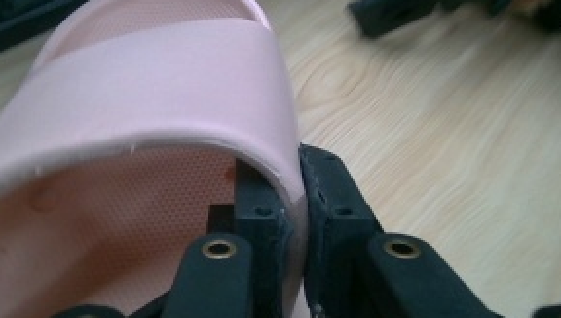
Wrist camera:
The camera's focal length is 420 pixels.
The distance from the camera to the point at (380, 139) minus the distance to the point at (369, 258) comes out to 136 mm.
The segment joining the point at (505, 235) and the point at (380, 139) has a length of 66 mm.
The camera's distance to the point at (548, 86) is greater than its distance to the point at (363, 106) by 36 mm.
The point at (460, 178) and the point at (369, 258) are 148 mm apart.
